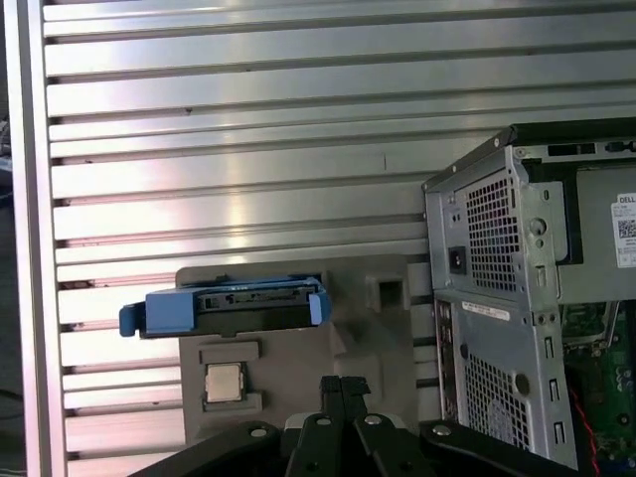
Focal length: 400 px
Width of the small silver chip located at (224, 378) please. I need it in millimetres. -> Maybe 34mm.
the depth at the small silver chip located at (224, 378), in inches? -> The depth is 14.0in.
